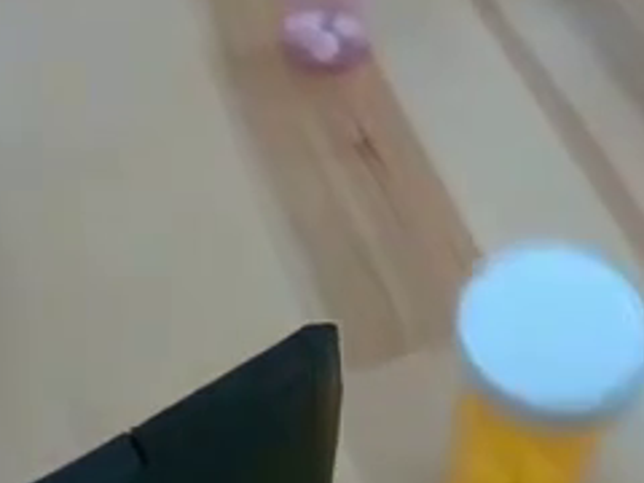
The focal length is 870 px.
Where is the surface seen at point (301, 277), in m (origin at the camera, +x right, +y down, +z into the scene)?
(-0.004, 0.008, 0.195)

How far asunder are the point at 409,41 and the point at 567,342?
0.495 ft

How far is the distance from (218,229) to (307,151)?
3.1cm

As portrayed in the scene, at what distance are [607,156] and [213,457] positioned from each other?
168 millimetres

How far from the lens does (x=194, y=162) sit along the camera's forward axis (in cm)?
21.8

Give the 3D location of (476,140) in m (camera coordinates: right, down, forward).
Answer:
(0.040, -0.026, 0.219)

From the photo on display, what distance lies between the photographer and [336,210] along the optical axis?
0.677 ft

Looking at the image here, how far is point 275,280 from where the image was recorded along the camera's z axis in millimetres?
195

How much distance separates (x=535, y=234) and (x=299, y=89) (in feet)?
0.25

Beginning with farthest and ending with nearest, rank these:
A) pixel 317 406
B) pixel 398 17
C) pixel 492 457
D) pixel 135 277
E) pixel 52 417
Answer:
1. pixel 398 17
2. pixel 135 277
3. pixel 52 417
4. pixel 492 457
5. pixel 317 406

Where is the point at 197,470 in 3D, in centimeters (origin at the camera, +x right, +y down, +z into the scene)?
(-0.9, 1.8, 7.1)

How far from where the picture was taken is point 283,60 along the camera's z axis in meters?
0.24

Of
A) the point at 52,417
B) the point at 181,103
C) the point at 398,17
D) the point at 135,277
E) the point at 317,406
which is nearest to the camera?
the point at 317,406

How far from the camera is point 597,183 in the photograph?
20.9 centimetres

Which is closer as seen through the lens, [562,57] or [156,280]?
[156,280]

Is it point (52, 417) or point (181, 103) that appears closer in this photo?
point (52, 417)

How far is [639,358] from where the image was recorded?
109 mm

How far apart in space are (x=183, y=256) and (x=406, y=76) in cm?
8.0

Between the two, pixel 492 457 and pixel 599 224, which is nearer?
pixel 492 457

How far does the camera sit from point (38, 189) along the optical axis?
21.3 cm

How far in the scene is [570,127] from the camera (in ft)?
0.73

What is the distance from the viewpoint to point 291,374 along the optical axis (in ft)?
0.30

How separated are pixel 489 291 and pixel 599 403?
0.068 feet
